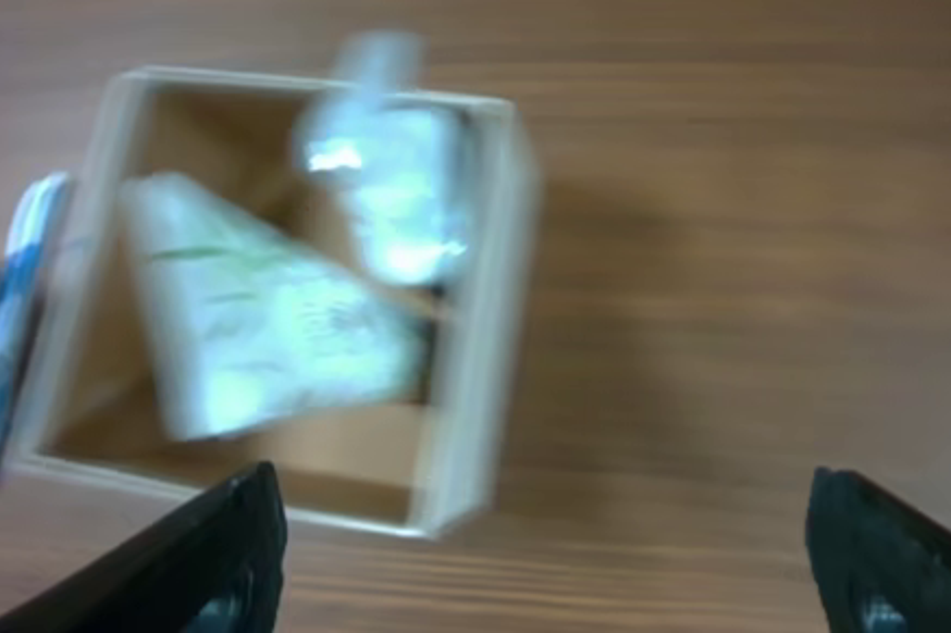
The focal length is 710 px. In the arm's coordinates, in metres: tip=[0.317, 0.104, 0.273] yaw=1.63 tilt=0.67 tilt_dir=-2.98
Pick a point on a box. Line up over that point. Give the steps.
Box: pixel (388, 466)
Going straight down, the gripper lands at: (610, 435)
Offset right in the image ≈ -0.120 m
Offset up in the image ≈ -0.017 m
Image right, in the arm's axes = (cos(yaw), sin(yaw)) = (cos(1.63), sin(1.63)) = (-0.059, 0.998)
Image up, in the arm's axes = (-sin(yaw), cos(yaw)) = (-0.998, -0.059)
Move = offset right × image right + offset up × image up = -0.120 × (-0.059, 0.998) + (-0.017) × (-0.998, -0.059) = (0.024, -0.119) m
Target = tip + move = (0.317, 0.104) + (0.024, -0.119) = (0.341, -0.015) m
Length of the move = √(0.024² + (-0.119)²) = 0.121 m
Lined up to begin with (within 0.02 m)? 0.121 ≥ 0.02, so no
